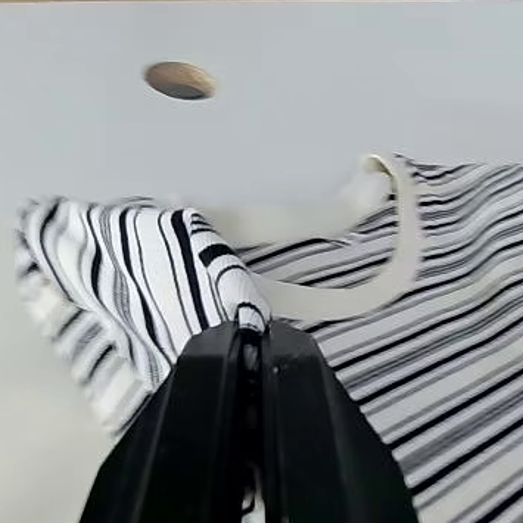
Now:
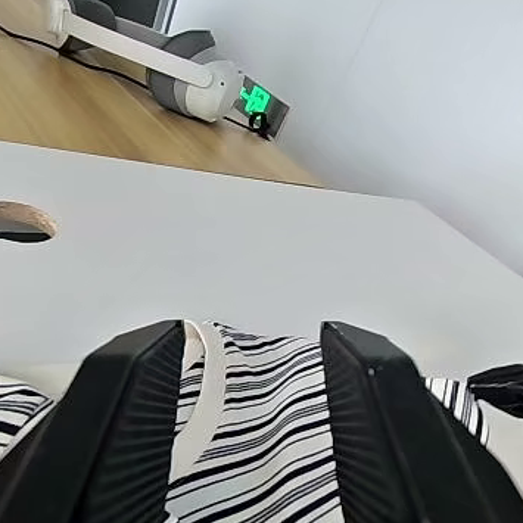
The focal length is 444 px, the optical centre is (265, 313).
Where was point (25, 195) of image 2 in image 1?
[179, 53]
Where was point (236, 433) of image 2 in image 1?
[441, 256]
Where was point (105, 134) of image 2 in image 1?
out of view
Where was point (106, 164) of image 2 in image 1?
[231, 6]
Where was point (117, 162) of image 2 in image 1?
[240, 3]
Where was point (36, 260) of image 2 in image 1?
[212, 114]
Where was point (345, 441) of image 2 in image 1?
on the gripper
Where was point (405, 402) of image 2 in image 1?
on the gripper
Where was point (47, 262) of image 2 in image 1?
[222, 115]
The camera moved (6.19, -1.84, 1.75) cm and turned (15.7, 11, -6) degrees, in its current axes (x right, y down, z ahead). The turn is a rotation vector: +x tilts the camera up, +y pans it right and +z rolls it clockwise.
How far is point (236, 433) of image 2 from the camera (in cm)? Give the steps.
In image 1: (441, 256)
Lens distortion: small
With the camera's turn undone = (441, 256) rotated by (-15.7, -11, 6) degrees = (347, 392)
Disparity in x = 347 - 236 = 111 px
Pixels from centre = 347 - 265 = 82 px
Depth = (focal length × move right - pixels from centre × move ahead) / disparity = (444 × 6.19 - 82 × 1.75) / 111 = (2748.36 - 143.5) / 111 = 2604.86 / 111 = 23.5 cm
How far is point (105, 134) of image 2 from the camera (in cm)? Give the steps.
In image 1: out of view, so can't triangulate
Depth by eye ≈ 49.2 cm
